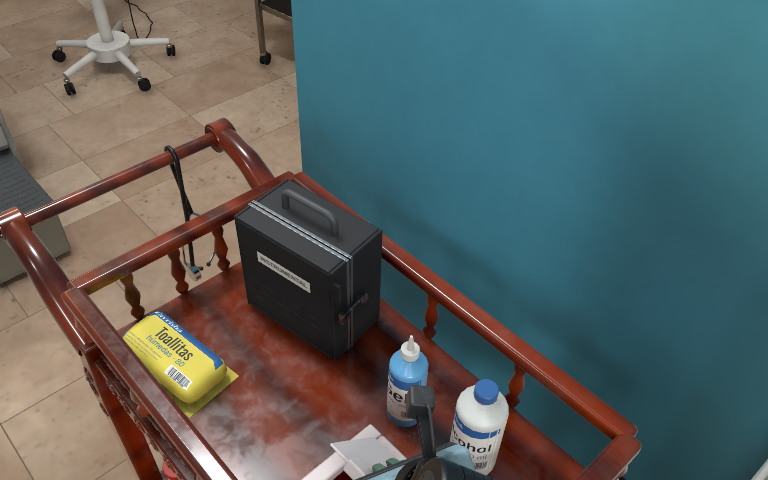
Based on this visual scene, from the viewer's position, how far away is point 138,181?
2.533 m

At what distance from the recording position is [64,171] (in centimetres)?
256.2

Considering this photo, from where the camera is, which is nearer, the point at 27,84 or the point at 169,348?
the point at 169,348

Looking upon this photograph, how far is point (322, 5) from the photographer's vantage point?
129.1 centimetres

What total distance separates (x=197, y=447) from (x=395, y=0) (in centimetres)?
74.6

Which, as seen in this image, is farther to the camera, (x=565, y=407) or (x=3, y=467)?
(x=3, y=467)

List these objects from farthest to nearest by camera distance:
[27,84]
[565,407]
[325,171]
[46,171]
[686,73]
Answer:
[27,84] → [46,171] → [325,171] → [565,407] → [686,73]

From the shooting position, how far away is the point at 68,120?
2797 mm

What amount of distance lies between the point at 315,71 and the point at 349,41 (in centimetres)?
15.3

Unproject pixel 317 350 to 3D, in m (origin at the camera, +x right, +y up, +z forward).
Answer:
(-0.110, -0.183, 1.153)

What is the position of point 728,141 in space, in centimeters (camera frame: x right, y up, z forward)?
(40.6, 11.6, 82.1)

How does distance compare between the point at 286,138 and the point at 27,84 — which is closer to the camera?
the point at 286,138

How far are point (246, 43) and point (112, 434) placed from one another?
207.0 centimetres

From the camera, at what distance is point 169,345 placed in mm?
1096

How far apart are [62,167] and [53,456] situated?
47.93 inches

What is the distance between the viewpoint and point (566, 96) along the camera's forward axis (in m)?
0.968

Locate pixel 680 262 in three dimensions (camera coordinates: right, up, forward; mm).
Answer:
(405, -31, 953)

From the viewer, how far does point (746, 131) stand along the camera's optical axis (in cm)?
79.9

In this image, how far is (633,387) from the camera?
113.9 centimetres

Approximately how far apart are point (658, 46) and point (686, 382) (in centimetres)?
51.0

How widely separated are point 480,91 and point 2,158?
71.78 inches

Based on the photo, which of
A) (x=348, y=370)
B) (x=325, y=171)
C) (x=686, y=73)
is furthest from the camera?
(x=325, y=171)

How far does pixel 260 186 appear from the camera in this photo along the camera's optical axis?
4.080 feet
